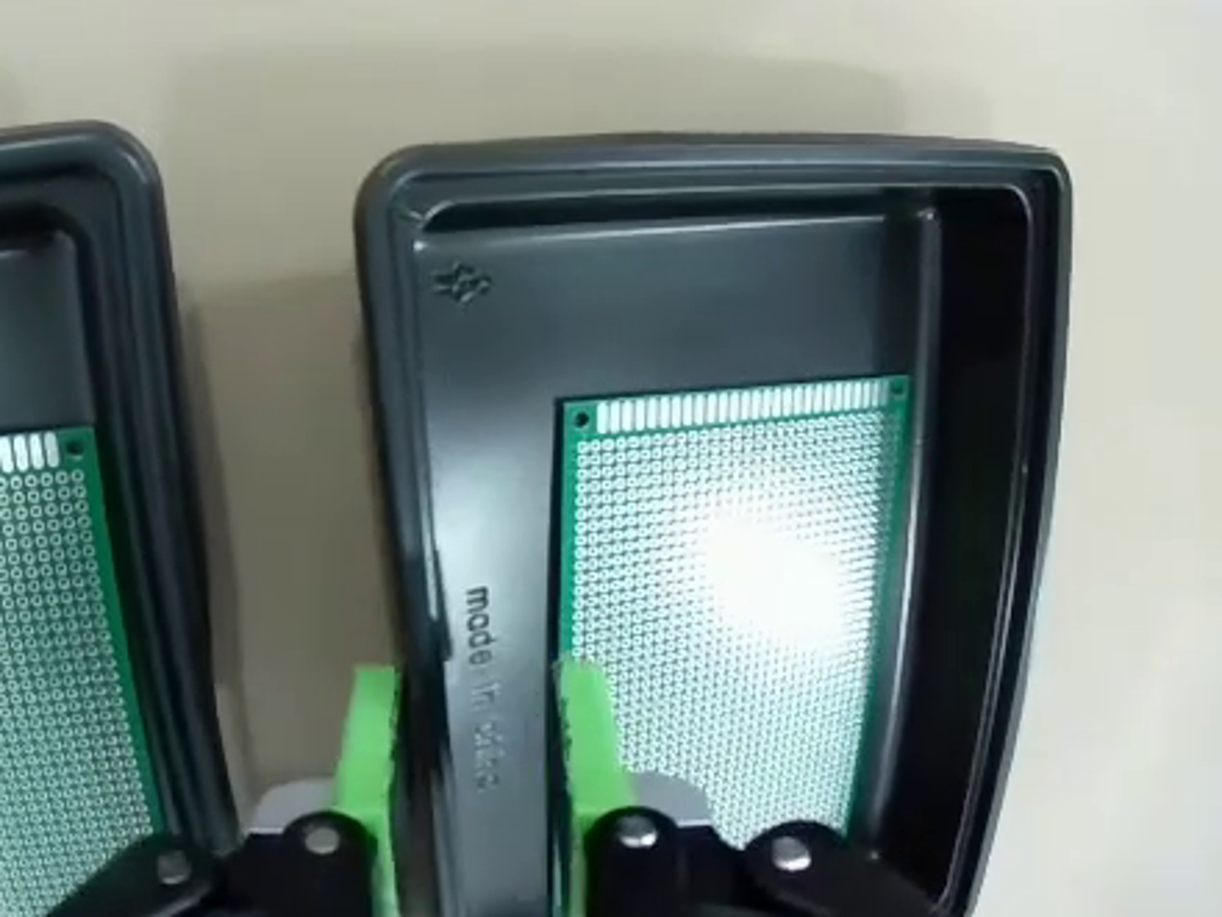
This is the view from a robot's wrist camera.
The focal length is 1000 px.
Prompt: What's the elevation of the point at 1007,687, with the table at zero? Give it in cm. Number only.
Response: 4.2

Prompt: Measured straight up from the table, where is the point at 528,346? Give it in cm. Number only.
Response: 1.7

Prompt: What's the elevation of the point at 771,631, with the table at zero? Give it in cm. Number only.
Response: 2.0

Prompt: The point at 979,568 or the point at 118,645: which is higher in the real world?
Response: point at 979,568

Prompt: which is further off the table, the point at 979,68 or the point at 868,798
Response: point at 868,798

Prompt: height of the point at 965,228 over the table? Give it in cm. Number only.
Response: 2.2

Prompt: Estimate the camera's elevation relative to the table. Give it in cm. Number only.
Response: 16.0

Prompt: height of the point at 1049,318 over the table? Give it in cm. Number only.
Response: 3.7

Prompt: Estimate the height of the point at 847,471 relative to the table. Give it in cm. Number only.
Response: 2.1

